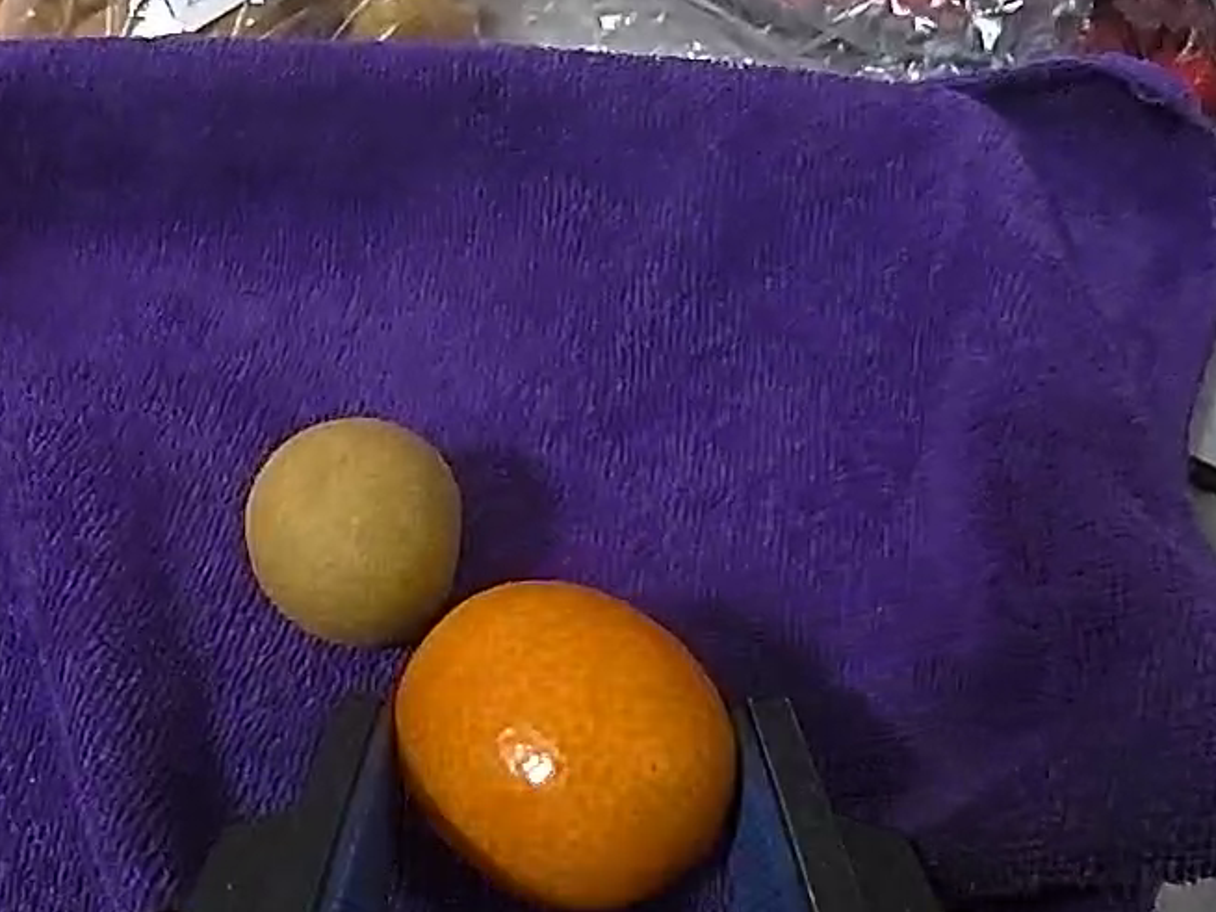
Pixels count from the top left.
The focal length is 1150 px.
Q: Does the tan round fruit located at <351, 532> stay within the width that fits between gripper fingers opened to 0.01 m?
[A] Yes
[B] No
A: [B] No
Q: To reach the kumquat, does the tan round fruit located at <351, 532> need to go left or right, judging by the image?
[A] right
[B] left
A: [A] right
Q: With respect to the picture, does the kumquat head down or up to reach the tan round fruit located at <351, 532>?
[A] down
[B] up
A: [B] up
